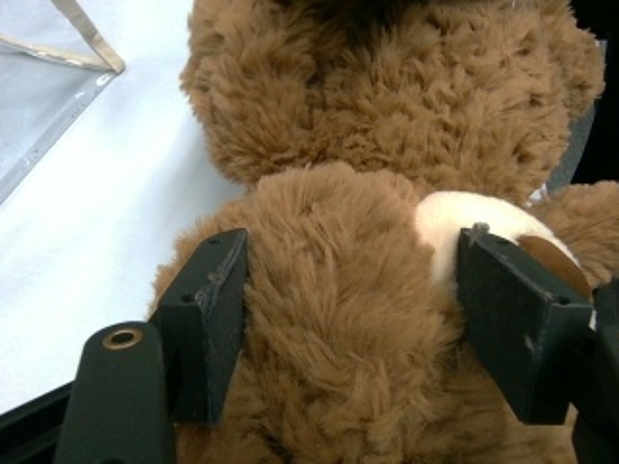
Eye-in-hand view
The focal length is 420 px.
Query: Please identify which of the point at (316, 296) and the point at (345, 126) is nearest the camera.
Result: The point at (316, 296)
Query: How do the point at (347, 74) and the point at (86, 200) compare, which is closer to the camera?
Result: The point at (347, 74)
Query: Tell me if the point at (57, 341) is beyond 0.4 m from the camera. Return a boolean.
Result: False
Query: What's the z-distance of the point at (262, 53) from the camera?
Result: 0.163 m
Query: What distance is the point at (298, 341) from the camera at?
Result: 0.097 m
